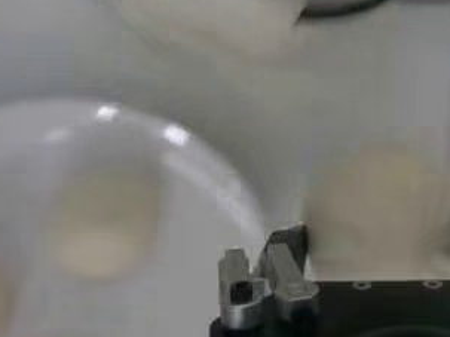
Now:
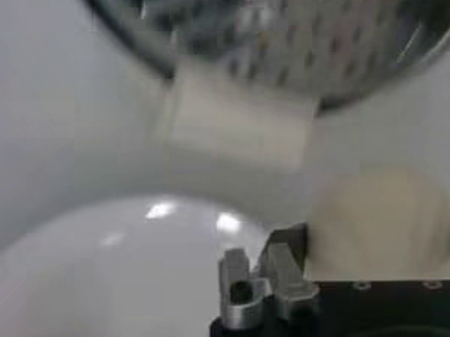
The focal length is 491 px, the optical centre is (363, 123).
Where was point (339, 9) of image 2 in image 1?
out of view
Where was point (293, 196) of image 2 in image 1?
[258, 134]
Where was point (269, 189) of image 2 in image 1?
[234, 122]
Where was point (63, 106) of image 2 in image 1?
out of view
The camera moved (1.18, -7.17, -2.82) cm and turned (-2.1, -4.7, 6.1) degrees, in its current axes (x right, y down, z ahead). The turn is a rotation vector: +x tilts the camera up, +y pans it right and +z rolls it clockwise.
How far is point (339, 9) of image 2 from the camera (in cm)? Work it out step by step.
Same point in image 1: out of view, so can't triangulate
Depth: about 37.8 cm
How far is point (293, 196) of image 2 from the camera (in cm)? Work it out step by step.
Same point in image 1: (258, 134)
Lens distortion: small
With the camera's turn undone = (258, 134) rotated by (2.1, 4.7, -6.1) degrees = (300, 125)
Shift in y = 125 - 196 = -71 px
Pixels from centre = 125 - 123 = 2 px
Depth = (focal length * move down - pixels from centre * move ahead) / shift = (491 * (-7.17) - 2 * (-2.82)) / (-71) = (-3520.47 - (-5.64)) / (-71) = -3514.83 / (-71) = 49.5 cm
